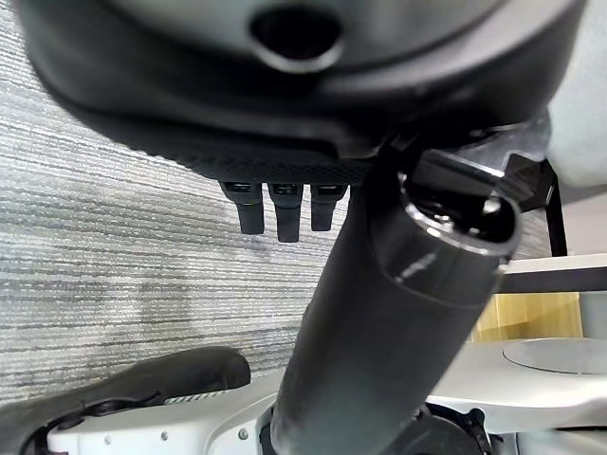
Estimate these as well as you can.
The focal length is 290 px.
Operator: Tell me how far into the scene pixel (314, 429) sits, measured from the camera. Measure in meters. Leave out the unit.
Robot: 0.080
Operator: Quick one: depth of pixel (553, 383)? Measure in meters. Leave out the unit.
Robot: 0.110
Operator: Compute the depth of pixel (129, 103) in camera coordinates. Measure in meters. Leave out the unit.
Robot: 0.048
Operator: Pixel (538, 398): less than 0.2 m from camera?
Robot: yep
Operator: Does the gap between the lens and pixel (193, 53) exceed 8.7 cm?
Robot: nope
